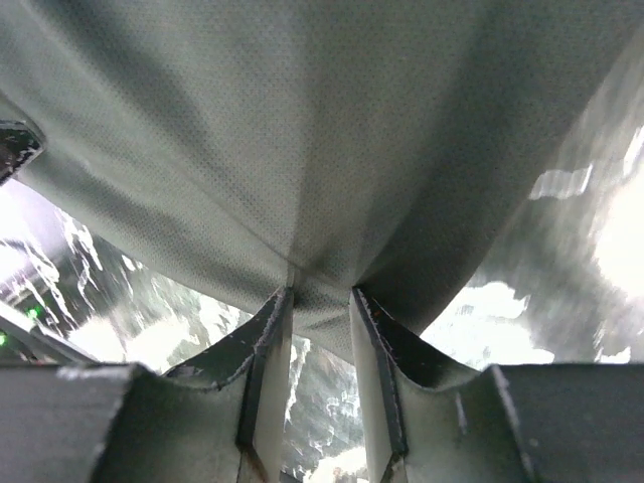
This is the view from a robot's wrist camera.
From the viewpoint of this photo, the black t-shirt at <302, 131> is 109 mm away.
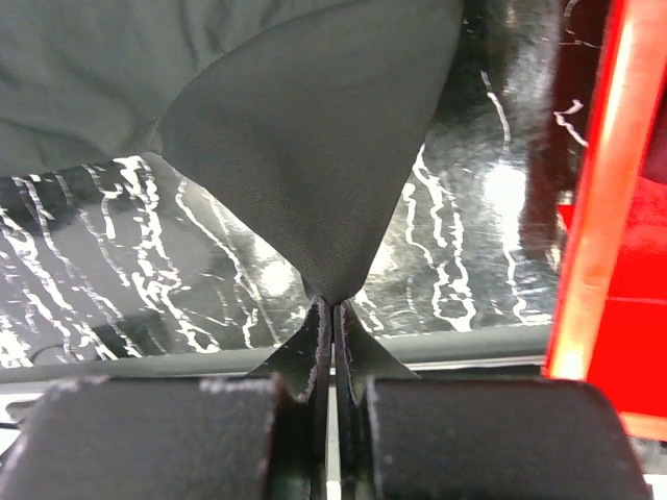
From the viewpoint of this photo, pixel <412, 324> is 272 mm away.
